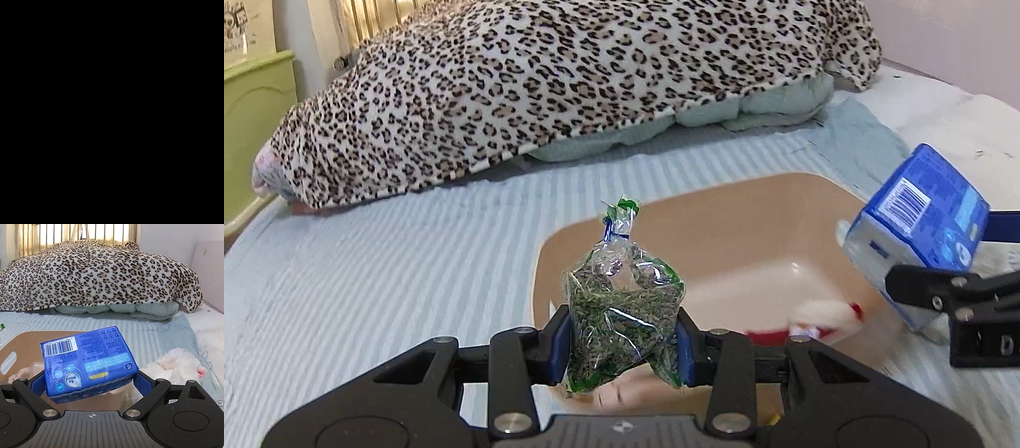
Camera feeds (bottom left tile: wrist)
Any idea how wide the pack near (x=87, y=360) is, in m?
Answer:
0.080
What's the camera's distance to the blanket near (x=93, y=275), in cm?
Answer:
60.7
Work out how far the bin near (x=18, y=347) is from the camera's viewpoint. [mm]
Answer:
355
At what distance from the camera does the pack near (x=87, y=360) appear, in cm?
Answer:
12.2
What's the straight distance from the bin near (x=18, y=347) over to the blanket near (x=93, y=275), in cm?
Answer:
45.9
